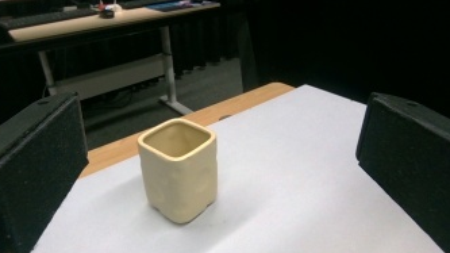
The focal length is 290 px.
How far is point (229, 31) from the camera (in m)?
2.851
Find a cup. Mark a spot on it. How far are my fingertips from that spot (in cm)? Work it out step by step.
Where the fingertips would meet: at (227, 121), depth ≈ 11.2 cm
Cup: at (179, 168), depth ≈ 33.1 cm
Ahead = object depth - fingertip depth = 33.1 - 11.2 = 21.9 cm
Right of the fingertips ≈ -3.5 cm
Down from the fingertips ≈ 5.6 cm
Straight-line distance = √(ahead² + right² + down²) = √(21.9² + (-3.5)² + 5.6²) = 22.9 cm
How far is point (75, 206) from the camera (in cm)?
42.1
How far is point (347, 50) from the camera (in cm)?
110.7
